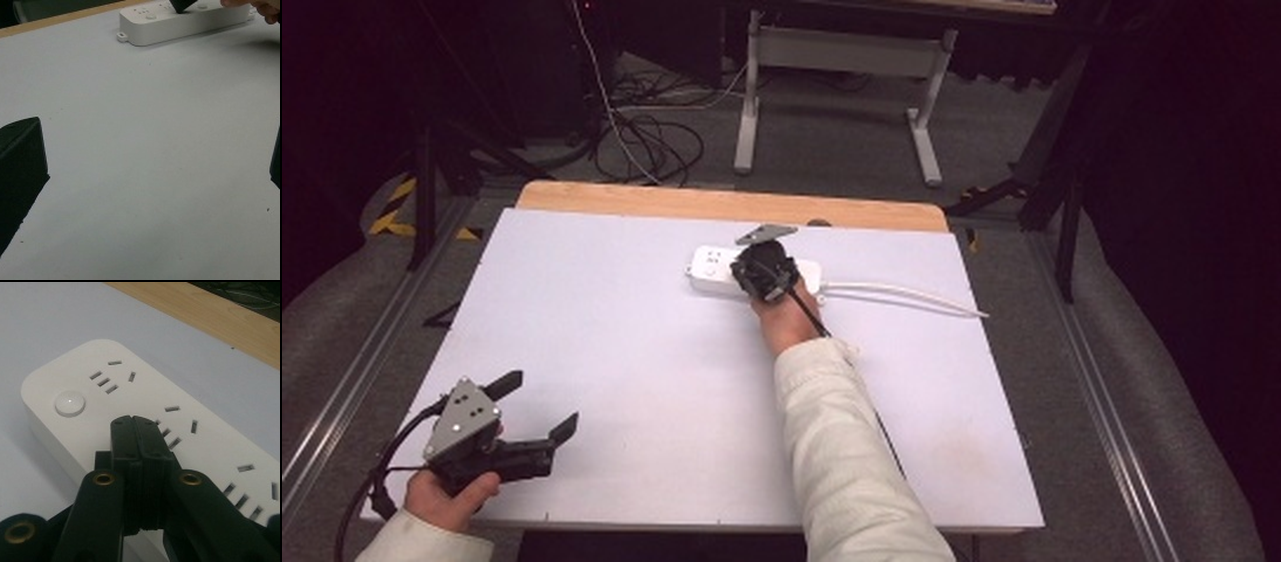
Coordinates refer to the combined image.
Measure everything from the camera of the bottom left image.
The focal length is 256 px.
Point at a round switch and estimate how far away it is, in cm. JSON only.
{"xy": [68, 403], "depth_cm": 12.7}
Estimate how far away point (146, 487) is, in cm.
7.4
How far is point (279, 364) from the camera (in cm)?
22.5
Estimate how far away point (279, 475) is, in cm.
11.0
